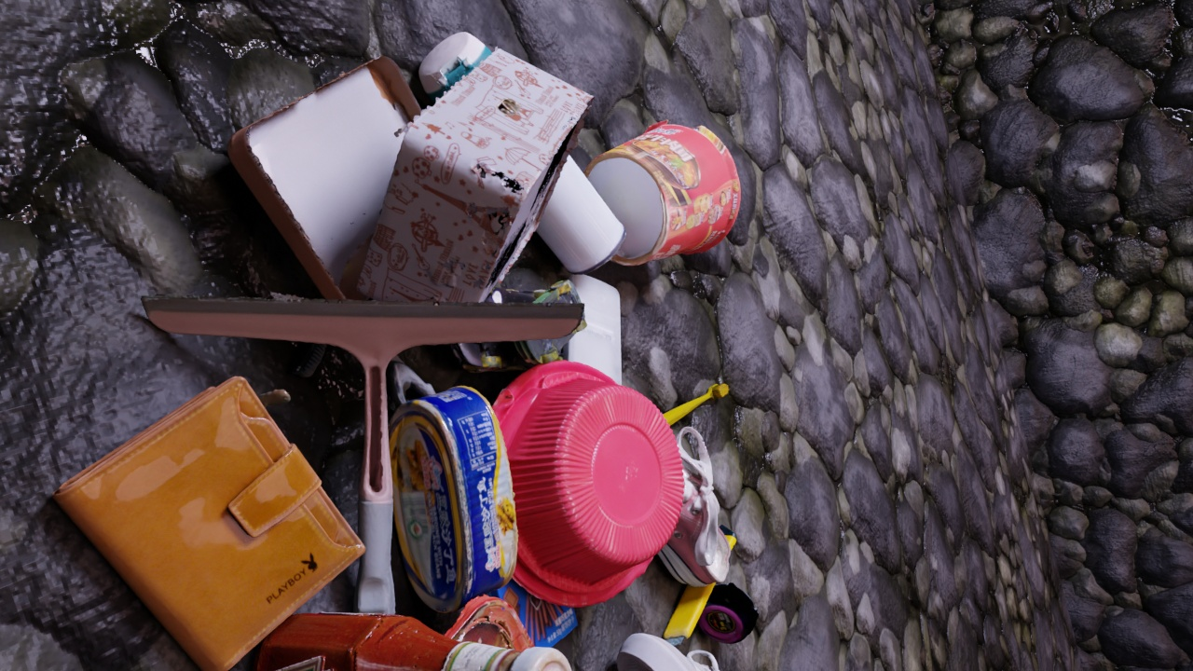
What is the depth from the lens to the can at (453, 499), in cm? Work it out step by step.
Edges: (426, 396), (460, 607)
True size across the view ≈ 14.6 cm
Size in the image = sqrt((460 - 426)^2 + (607 - 396)^2) = 214 px
Focal length ≈ 860 px
Depth = focal length * true size / size in the image = 860 * 14.6 / 214 = 58.7 cm
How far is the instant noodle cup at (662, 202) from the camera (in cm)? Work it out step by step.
Edges: (604, 202), (734, 161)
True size across the view ≈ 13.3 cm
Size in the image = sqrt((734 - 604)^2 + (202 - 161)^2) = 136 px
Depth = focal length * true size / size in the image = 860 * 13.3 / 136 = 84.1 cm
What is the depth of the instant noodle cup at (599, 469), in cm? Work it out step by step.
Edges: (579, 362), (579, 607)
True size across the view ≈ 18.9 cm
Size in the image = 607 - 362 = 245 px
Depth = focal length * true size / size in the image = 860 * 18.9 / 245 = 66.3 cm
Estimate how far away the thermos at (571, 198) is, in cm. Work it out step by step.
Edges: (436, 45), (608, 261)
True size across the view ≈ 23.7 cm
Size in the image = sqrt((608 - 436)^2 + (261 - 45)^2) = 276 px
Depth = focal length * true size / size in the image = 860 * 23.7 / 276 = 73.8 cm
